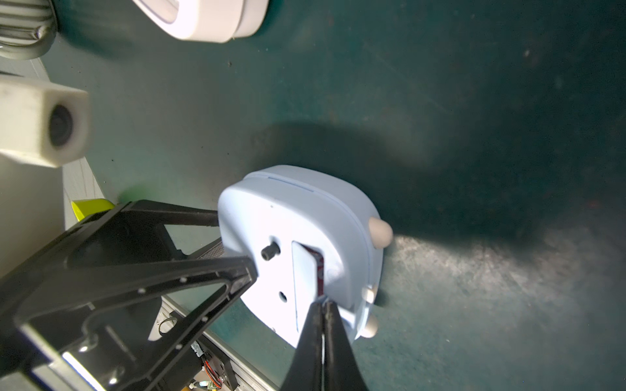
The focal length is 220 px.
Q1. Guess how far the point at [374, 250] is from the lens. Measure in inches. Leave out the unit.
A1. 4.0

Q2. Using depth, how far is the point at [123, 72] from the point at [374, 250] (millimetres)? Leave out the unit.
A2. 306

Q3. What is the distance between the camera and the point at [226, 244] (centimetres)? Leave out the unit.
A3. 13.5

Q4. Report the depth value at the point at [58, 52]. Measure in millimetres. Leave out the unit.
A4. 350

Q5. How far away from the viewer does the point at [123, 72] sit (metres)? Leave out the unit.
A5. 0.235

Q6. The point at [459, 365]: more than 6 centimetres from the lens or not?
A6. Yes

